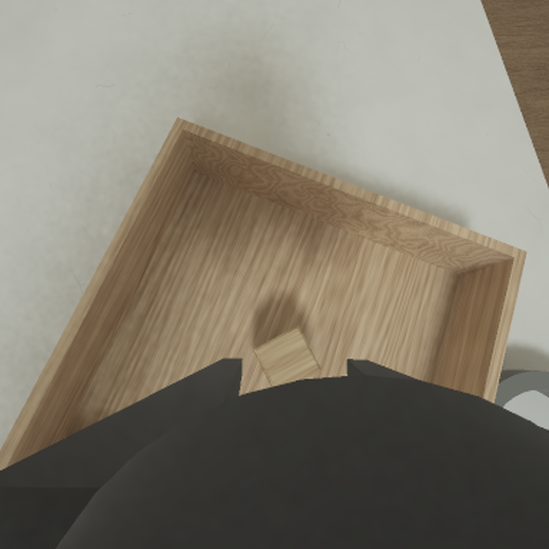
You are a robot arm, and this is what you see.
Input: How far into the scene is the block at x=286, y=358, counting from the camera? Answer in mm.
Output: 212 mm, roughly.
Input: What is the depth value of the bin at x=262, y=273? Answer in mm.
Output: Depth: 261 mm.
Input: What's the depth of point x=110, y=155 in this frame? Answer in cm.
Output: 27 cm or so.
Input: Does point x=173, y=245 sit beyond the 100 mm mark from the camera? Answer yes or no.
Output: Yes.
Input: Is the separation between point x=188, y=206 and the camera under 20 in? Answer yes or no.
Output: Yes.
